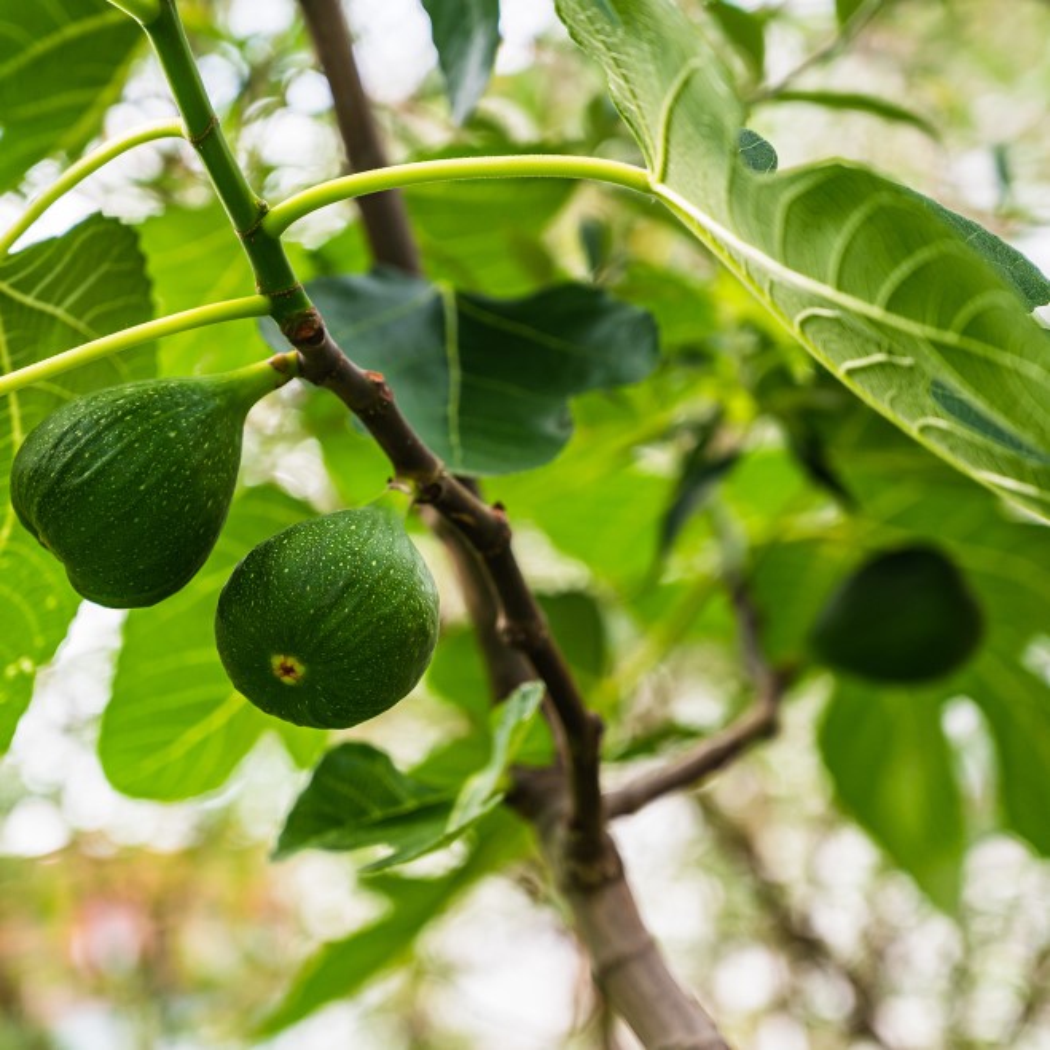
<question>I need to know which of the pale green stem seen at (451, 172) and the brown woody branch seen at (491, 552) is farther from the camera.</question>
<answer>brown woody branch</answer>
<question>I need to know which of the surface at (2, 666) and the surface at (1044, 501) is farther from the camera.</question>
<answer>surface at (2, 666)</answer>
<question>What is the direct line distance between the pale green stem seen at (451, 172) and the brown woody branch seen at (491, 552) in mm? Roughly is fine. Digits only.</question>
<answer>88</answer>
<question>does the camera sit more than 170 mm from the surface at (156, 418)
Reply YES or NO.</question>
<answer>YES.</answer>
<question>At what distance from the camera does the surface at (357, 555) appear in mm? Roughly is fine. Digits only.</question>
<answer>366</answer>
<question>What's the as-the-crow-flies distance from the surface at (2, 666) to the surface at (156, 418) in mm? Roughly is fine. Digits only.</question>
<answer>97</answer>
